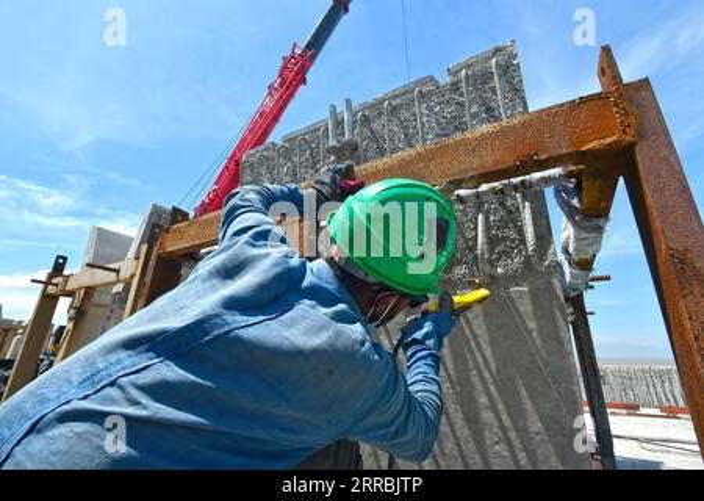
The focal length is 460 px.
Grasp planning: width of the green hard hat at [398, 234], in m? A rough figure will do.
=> Looks like 0.22 m.
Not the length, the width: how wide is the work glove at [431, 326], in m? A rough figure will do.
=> The work glove at [431, 326]: about 0.09 m.
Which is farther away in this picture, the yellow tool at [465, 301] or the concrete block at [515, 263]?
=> It's the concrete block.
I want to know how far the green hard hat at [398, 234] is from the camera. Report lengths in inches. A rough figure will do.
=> Its depth is about 36 in.
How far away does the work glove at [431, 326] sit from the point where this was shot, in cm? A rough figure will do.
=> I'd estimate 110 cm.
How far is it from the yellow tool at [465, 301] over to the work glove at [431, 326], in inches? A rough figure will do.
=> They're about 8 in apart.
